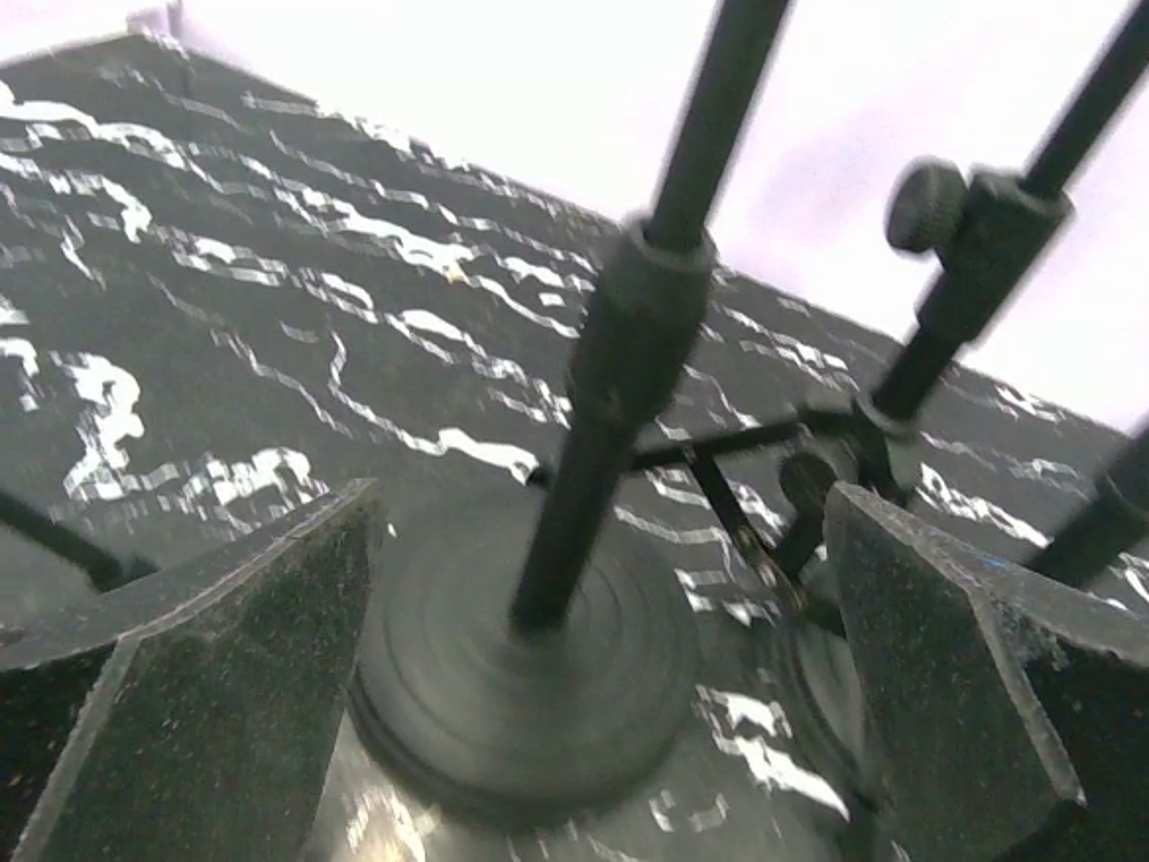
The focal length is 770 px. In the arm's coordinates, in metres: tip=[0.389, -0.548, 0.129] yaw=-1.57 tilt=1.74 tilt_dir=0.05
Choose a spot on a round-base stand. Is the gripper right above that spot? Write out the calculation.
Round-base stand: at (514, 729)
Going straight down, the gripper lands at: (516, 727)
Error right in the picture: about 0.000 m
Error up in the picture: about -0.001 m
Picture right, in the arm's axes = (cos(yaw), sin(yaw)) = (cos(-1.57), sin(-1.57)) = (0.001, -1.000)
Picture up, in the arm's axes = (-sin(yaw), cos(yaw)) = (1.000, 0.001)
Move = error right * picture right + error up * picture up = 0.000 * (0.001, -1.000) + (-0.001) * (1.000, 0.001) = (-0.001, 0.000) m
Goal = tip + move = (0.389, -0.548) + (-0.001, 0.000) = (0.388, -0.548) m
Length of the move = sqrt((-0.001)^2 + 0.000^2) = 0.001 m
Lined up (within 0.02 m)? 0.001 < 0.02, so yes
